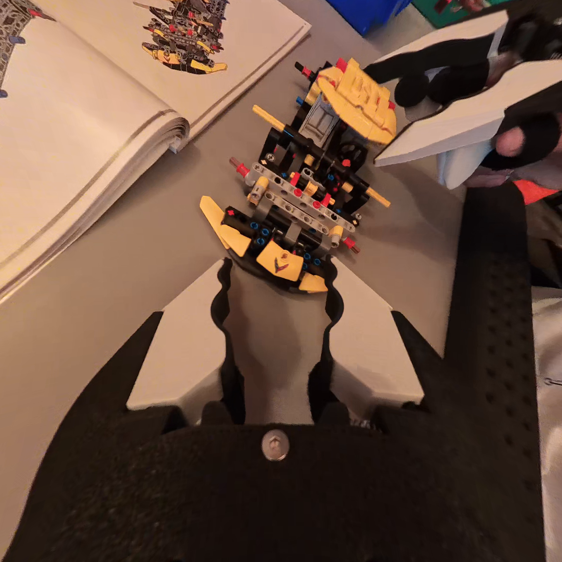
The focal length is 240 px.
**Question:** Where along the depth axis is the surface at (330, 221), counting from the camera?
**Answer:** That's 17.1 cm.

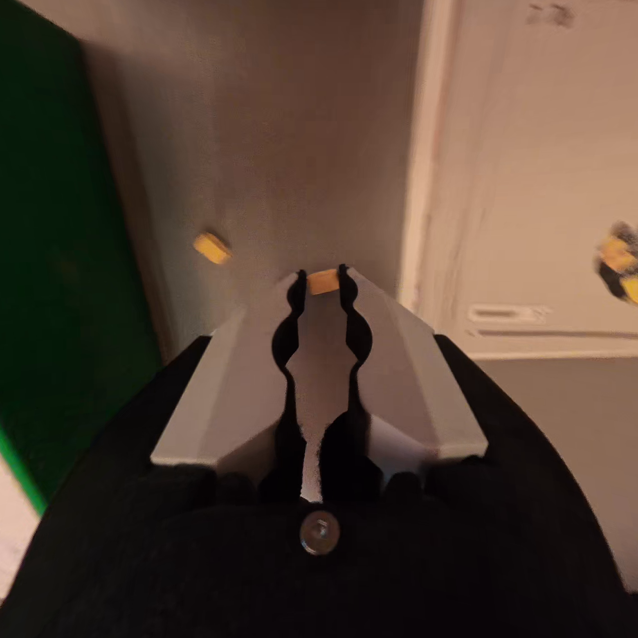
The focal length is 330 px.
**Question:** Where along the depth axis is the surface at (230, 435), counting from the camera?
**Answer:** That's 6.9 cm.

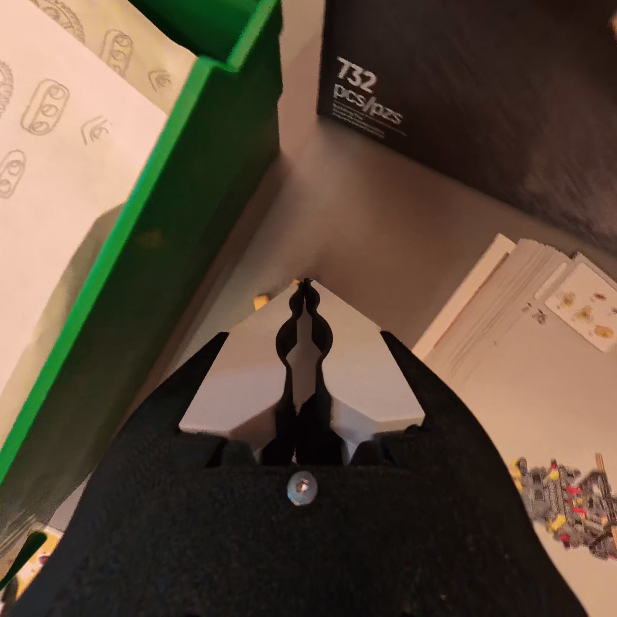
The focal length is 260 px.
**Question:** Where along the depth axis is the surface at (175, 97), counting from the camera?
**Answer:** That's 9.4 cm.

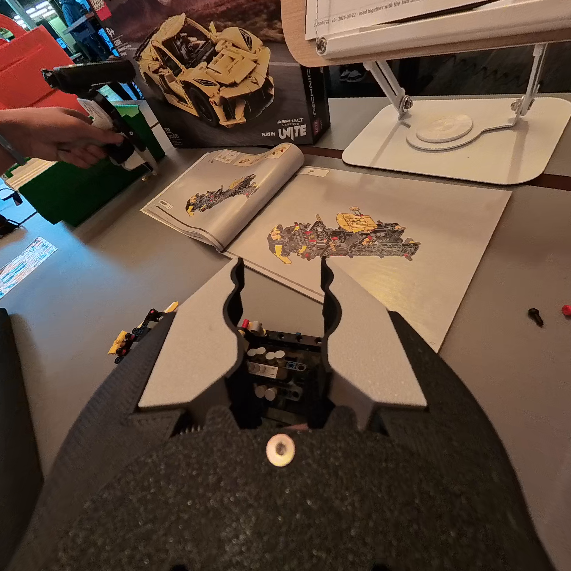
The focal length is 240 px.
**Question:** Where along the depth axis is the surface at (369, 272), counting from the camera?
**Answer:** That's 23.7 cm.

